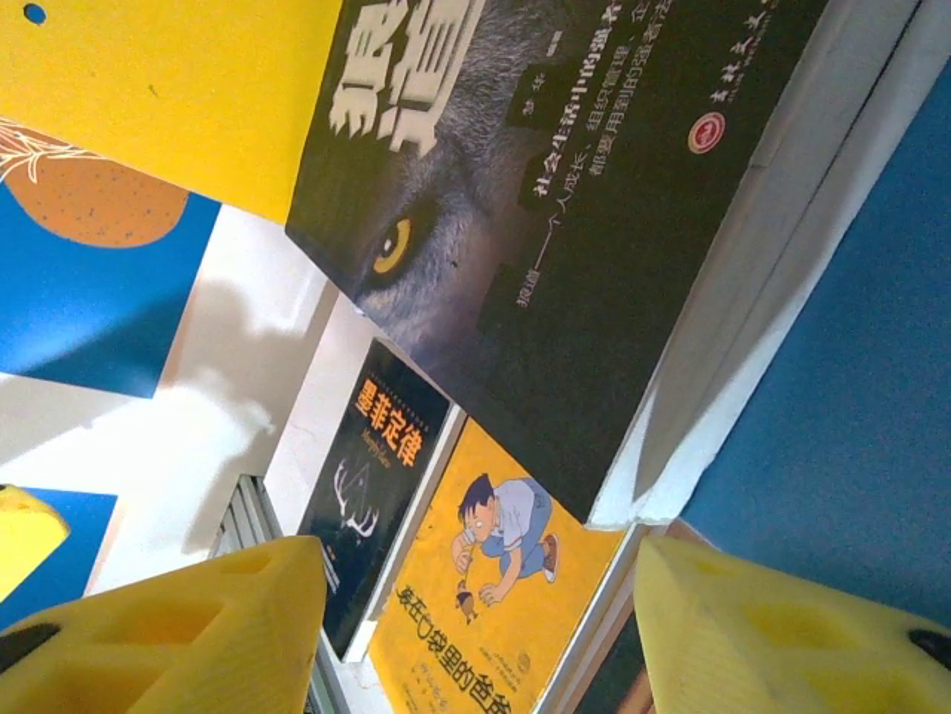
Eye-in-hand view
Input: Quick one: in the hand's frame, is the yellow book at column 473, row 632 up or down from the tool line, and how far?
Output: 211 millimeters down.
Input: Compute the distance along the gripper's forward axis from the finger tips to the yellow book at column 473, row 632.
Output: 152 millimeters.
